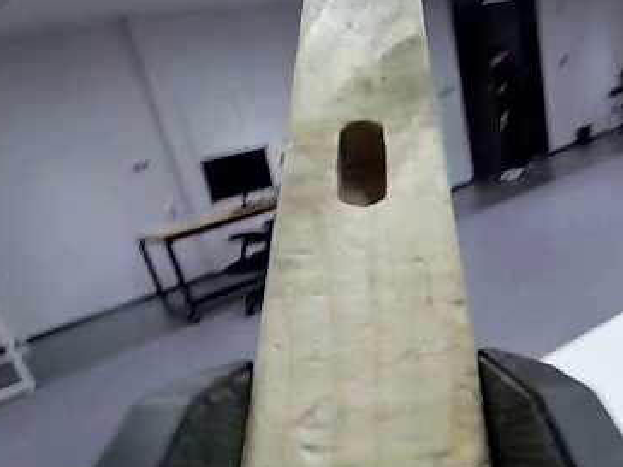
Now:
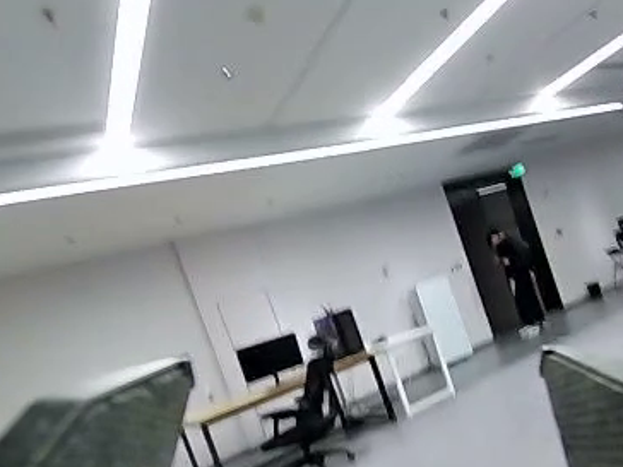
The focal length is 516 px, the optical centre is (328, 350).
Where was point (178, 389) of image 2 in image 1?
on the gripper
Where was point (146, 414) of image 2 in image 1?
on the gripper
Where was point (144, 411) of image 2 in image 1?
on the gripper
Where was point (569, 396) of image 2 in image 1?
on the gripper
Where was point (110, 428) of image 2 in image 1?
on the gripper
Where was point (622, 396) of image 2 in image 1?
on the gripper
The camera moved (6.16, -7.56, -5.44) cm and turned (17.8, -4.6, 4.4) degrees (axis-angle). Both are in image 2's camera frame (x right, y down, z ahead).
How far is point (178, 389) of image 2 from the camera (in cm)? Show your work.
Match in image 1: it moves with the camera, so can't triangulate
Depth by eye ≈ 9.3 cm
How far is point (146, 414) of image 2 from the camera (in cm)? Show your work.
Match in image 1: it moves with the camera, so can't triangulate
Depth by eye ≈ 8.1 cm
